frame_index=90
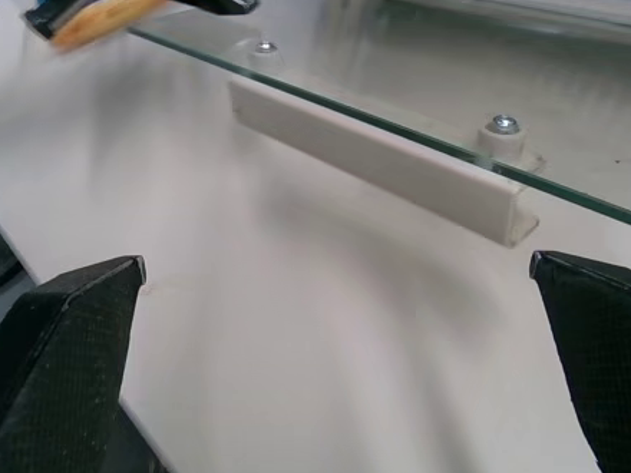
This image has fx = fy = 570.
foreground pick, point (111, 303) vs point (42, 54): Point (111, 303)
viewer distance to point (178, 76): 36 centimetres
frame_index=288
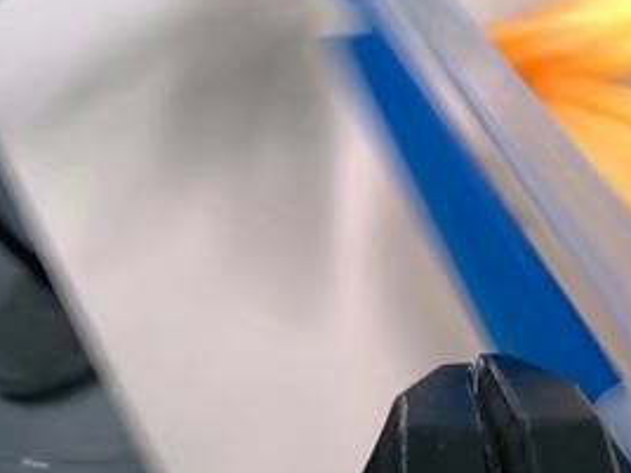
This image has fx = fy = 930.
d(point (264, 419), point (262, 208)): 8 centimetres
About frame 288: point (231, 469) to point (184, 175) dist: 13 centimetres
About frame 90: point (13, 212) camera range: 32 centimetres
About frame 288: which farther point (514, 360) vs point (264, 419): Point (264, 419)
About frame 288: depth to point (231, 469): 22 centimetres
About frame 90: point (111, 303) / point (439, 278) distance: 15 centimetres
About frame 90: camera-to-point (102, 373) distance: 8 centimetres
